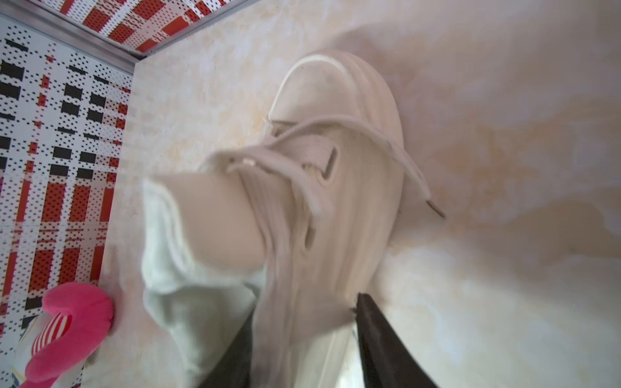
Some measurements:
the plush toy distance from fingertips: 422 mm
